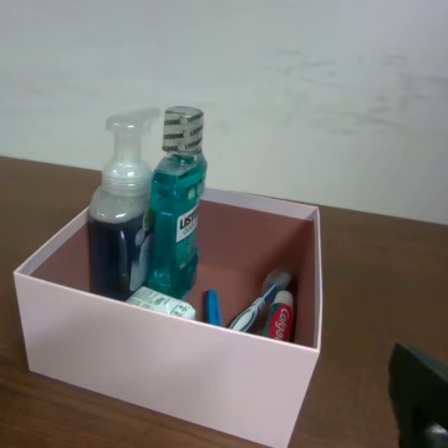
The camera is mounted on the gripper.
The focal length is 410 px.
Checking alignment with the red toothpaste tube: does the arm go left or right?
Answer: right
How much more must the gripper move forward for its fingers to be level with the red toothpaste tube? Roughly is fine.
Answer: roughly 22 cm
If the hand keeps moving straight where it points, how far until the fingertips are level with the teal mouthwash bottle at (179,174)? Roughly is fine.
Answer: roughly 23 cm
